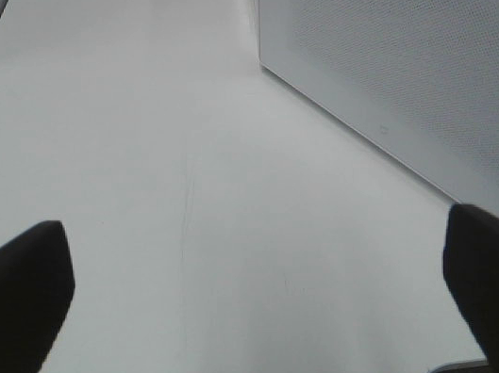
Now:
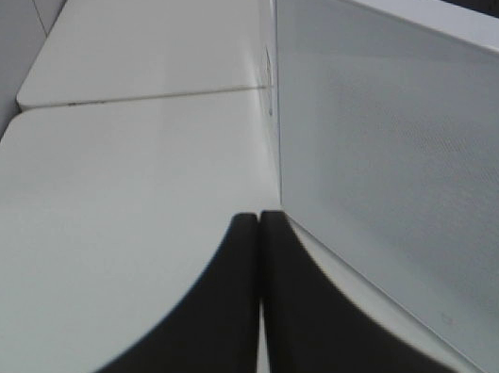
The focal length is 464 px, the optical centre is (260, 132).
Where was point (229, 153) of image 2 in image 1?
[215, 22]
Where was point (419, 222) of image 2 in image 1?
[366, 48]
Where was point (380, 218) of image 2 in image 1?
[337, 53]
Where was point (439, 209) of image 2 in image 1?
[380, 32]
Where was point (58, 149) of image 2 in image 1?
[59, 16]
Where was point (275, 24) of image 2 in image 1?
out of view
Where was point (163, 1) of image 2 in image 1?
out of view
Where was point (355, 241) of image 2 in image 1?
[318, 80]
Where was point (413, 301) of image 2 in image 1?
[361, 124]
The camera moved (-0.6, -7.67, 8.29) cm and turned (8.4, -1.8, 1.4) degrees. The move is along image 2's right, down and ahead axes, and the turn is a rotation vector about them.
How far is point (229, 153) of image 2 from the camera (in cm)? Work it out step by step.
Match in image 1: (215, 22)
Lens distortion: small
Without the rotation = (215, 22) rotated by (-8.4, 1.8, -1.4) degrees = (229, 93)
Disparity in y = 93 - 153 = -60 px
Pixels from centre = 93 - 132 = -39 px
Depth = (focal length * move down - pixels from centre * move ahead) / disparity = (464 * (-7.67) - (-39) * 8.29) / (-60) = (-3558.88 - (-323.31)) / (-60) = -3235.57 / (-60) = 53.9 cm
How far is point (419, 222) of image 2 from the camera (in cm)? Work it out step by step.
Match in image 1: (366, 48)
Lens distortion: small
Without the rotation = (366, 48) rotated by (-8.4, 1.8, -1.4) degrees = (378, 114)
Disparity in y = 114 - 222 = -108 px
Pixels from centre = 114 - 132 = -18 px
Depth = (focal length * move down - pixels from centre * move ahead) / disparity = (464 * (-7.67) - (-18) * 8.29) / (-108) = (-3558.88 - (-149.22)) / (-108) = -3409.66 / (-108) = 31.6 cm
